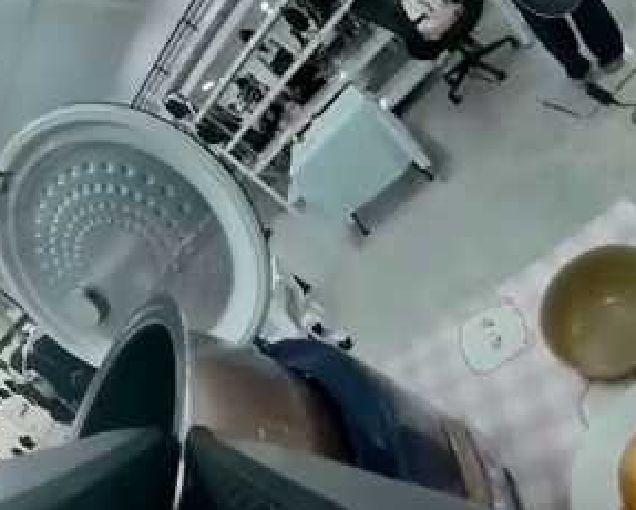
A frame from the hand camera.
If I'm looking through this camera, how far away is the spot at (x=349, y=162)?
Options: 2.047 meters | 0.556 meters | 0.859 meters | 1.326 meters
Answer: 2.047 meters
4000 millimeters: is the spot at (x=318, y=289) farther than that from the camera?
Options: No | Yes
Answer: No
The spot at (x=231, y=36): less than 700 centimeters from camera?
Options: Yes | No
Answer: Yes
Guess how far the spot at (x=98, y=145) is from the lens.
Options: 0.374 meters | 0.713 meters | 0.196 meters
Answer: 0.196 meters
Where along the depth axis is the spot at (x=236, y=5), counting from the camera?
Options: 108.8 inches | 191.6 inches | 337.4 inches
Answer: 108.8 inches
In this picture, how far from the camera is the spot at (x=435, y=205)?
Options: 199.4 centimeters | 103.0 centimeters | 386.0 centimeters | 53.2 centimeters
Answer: 199.4 centimeters
